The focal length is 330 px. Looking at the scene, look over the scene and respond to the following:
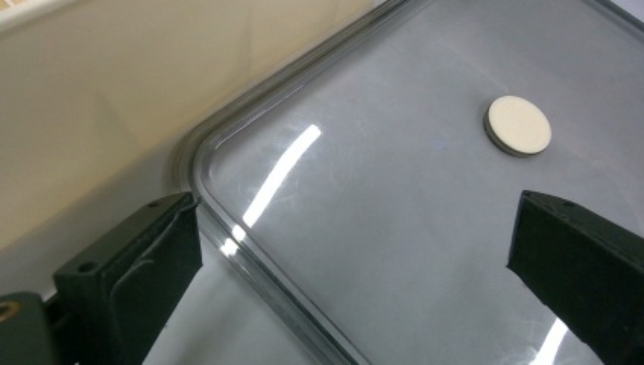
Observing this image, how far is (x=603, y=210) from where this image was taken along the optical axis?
16.7 cm

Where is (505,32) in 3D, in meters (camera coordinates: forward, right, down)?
(0.208, 0.116, -0.095)

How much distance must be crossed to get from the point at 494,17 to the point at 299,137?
160 mm

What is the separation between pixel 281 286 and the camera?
0.418ft

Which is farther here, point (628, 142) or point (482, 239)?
point (628, 142)

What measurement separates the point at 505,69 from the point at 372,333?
0.553 feet

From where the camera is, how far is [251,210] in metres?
0.137

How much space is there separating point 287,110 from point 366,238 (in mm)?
70

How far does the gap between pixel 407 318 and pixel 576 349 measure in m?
0.075

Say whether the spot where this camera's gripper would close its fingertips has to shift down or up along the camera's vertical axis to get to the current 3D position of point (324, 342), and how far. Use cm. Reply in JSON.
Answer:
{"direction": "down", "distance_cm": 5.2}

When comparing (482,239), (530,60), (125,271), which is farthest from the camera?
(530,60)

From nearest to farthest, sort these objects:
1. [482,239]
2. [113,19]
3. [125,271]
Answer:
[125,271]
[113,19]
[482,239]

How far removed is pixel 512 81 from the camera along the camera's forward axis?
0.192 meters

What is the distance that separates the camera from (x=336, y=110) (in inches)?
6.42

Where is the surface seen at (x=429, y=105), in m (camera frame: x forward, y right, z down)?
(0.174, 0.056, -0.041)

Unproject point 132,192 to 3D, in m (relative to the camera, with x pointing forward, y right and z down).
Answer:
(0.131, -0.076, 0.004)

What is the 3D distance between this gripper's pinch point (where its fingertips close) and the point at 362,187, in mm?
37

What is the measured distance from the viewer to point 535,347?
0.135 meters

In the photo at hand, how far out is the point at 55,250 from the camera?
0.119 m

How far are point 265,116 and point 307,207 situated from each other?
0.159 feet

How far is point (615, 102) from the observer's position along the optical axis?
19.9 cm

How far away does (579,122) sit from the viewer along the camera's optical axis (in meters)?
0.188

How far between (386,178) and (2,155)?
0.133 m

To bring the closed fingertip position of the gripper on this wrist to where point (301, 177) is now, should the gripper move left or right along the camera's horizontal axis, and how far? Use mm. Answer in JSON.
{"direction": "left", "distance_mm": 19}

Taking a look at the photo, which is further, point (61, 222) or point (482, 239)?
point (482, 239)

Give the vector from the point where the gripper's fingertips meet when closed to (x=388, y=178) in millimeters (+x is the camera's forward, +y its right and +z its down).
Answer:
(40, 21, -9)
